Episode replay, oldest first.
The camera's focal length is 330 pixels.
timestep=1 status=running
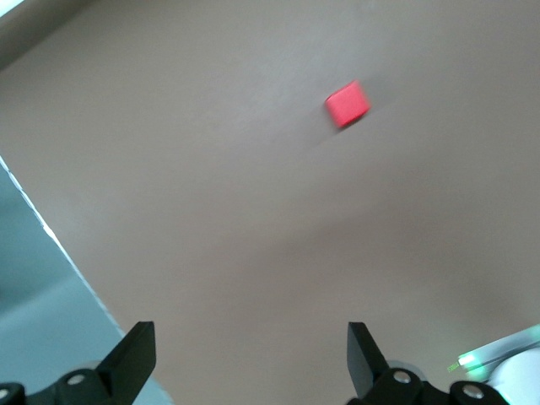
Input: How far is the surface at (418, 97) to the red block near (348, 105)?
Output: About 12.1 cm
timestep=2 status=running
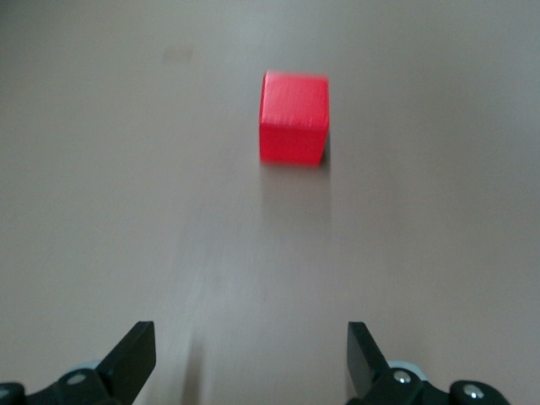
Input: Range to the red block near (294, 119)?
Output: About 22.1 cm
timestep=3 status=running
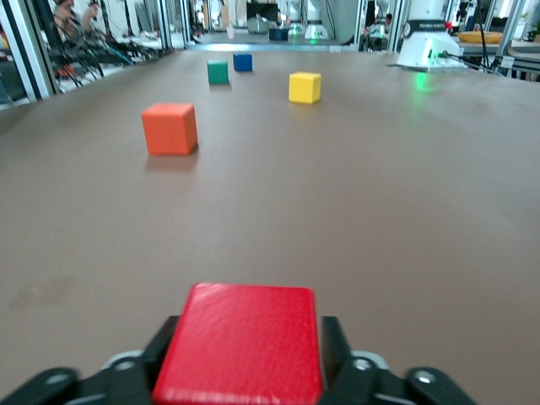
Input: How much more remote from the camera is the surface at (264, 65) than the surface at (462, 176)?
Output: About 85.0 cm
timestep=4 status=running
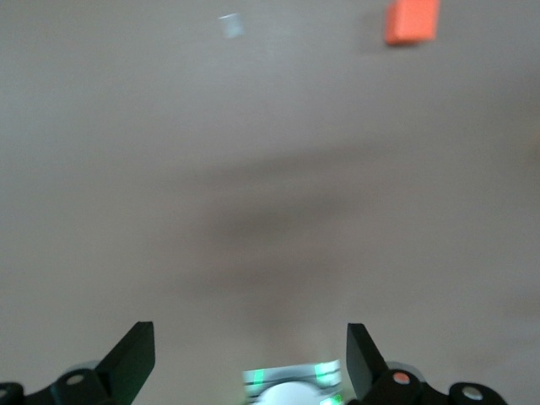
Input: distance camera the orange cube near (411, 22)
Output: About 42.4 cm
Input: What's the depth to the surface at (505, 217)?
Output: About 57.8 cm
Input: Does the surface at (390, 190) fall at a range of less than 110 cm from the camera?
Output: Yes
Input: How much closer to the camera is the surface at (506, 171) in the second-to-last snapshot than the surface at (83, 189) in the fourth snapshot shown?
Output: 17.5 cm
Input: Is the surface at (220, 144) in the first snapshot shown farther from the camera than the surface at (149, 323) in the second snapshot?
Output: Yes
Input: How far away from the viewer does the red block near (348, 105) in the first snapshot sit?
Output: About 50.2 cm
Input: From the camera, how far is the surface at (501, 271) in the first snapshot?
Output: About 57.8 cm
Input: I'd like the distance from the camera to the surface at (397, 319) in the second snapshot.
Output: About 20.2 cm
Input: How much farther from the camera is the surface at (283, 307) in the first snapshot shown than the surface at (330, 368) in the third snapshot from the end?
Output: 42.8 cm
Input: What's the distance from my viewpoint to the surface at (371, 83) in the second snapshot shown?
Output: About 30.2 cm
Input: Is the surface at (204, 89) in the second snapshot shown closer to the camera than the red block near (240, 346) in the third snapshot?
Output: No
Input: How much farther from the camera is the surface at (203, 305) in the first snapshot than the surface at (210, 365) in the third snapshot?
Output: 51.2 cm
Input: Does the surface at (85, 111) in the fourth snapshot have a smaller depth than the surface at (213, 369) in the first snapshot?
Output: Yes
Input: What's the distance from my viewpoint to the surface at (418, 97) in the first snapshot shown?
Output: About 52.3 cm
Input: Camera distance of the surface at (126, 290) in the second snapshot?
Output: About 20.7 cm
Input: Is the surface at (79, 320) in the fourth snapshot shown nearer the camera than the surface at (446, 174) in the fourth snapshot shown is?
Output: No
